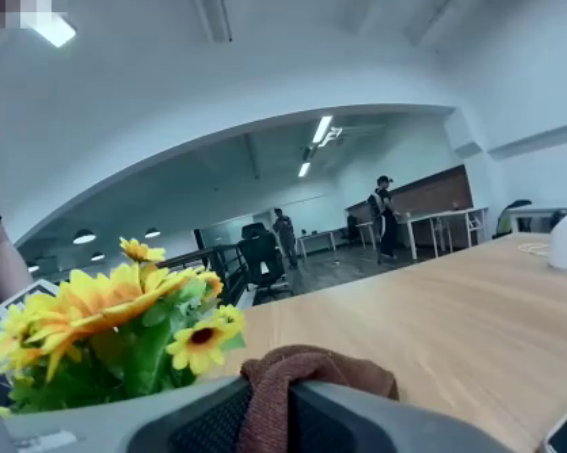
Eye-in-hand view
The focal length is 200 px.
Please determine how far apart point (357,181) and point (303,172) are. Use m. 1.5
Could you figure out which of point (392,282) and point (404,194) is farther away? point (404,194)
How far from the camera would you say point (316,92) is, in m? 2.1
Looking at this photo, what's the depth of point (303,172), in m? 5.5
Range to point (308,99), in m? 2.1
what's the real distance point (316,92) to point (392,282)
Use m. 2.3
